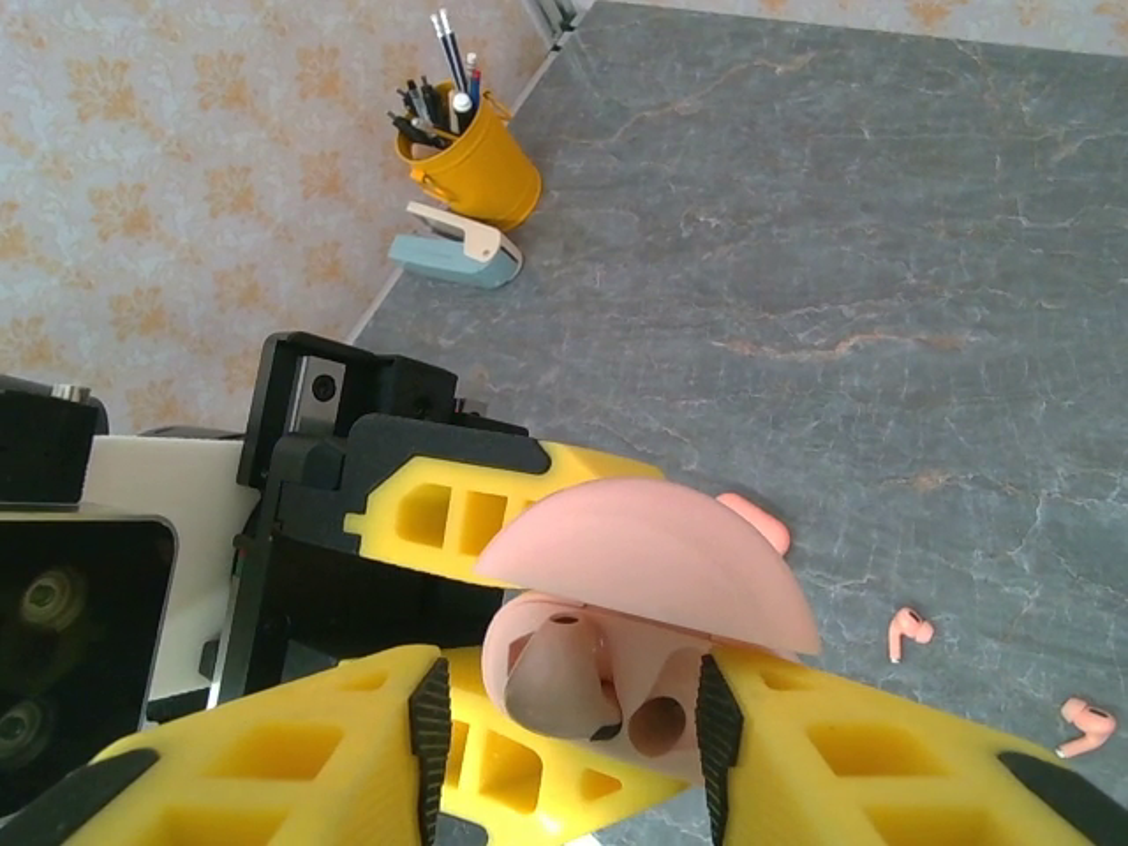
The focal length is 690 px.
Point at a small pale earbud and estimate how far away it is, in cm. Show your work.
Position in the image: (906, 624)
Endpoints: (889, 651), (923, 617)
Span in the image = sqrt((923 - 889)^2 + (651 - 617)^2) = 48 px
True span ≈ 2.9 cm
Distance from the camera = focal length * true span / span in the image = 690 * 2.9 / 48 = 41.7 cm
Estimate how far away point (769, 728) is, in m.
0.067
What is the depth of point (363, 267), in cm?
78.9
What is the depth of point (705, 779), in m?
0.090
